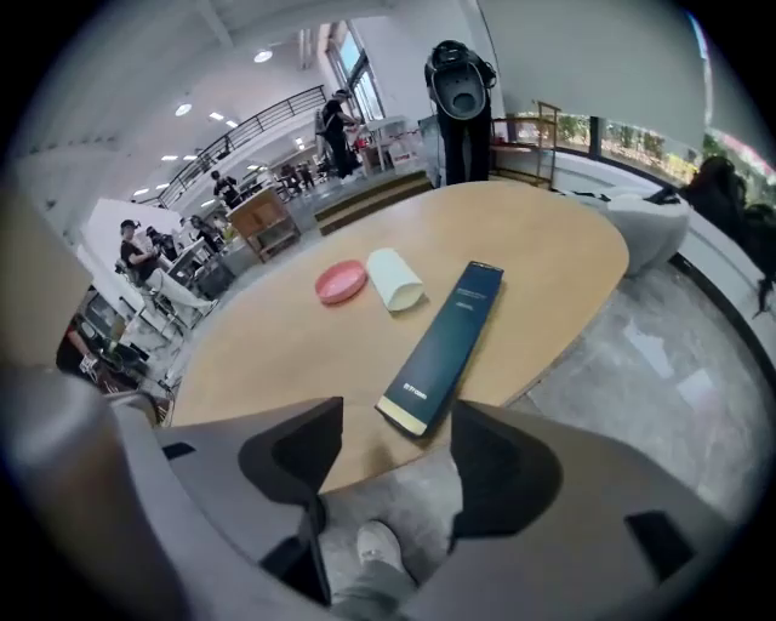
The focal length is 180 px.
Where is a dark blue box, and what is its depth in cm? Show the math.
Location: (443, 345)
Opposite edges: (425, 333), (468, 360)
Size in pixels = sqrt((468 - 425)^2 + (360 - 333)^2) = 51 px
Actual size ≈ 4.2 cm
Distance = focal length * actual size / size in pixels = 180 * 4.2 / 51 = 14.8 cm
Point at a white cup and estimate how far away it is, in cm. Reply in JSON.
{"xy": [394, 278], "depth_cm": 20.3}
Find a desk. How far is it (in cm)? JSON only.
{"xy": [545, 255], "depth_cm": 20.0}
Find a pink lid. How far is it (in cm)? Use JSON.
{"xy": [340, 280], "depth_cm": 28.3}
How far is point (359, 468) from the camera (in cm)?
11.8
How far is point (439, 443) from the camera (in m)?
0.117
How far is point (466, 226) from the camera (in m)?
0.292
